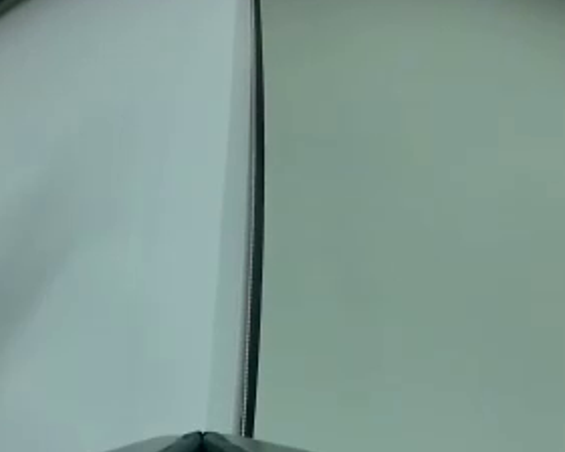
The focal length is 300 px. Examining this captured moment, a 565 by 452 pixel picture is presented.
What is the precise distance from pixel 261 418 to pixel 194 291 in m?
0.220

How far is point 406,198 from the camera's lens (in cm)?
54.5

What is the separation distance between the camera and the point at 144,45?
580 mm

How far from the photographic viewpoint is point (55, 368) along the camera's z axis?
0.295m

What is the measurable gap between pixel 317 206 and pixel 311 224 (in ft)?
0.121

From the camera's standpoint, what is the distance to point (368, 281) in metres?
0.474

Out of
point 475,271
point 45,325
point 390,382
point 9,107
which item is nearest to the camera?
point 45,325

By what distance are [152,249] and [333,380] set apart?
31.3cm

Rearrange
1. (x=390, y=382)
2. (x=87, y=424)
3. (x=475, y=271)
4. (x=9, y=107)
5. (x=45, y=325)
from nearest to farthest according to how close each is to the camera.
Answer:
(x=87, y=424)
(x=45, y=325)
(x=390, y=382)
(x=475, y=271)
(x=9, y=107)

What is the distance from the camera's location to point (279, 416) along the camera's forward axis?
383 mm

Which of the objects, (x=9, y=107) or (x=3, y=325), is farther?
(x=9, y=107)

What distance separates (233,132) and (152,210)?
0.173 metres

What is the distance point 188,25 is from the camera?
0.590 metres

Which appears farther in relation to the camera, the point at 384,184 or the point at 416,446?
the point at 384,184

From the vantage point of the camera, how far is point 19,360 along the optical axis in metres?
0.299

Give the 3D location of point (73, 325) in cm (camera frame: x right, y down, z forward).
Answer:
(-27.1, 12.4, 32.1)

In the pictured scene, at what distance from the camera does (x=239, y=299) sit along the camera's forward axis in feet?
1.465

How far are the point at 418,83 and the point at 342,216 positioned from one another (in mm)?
408

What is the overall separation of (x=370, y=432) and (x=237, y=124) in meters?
0.510

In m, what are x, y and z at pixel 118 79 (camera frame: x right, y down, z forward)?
(-0.306, -0.305, 0.536)

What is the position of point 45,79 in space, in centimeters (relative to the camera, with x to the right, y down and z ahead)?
(-55.4, -39.8, 59.9)

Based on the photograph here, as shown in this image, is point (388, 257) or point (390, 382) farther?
point (388, 257)

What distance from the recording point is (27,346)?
309 mm
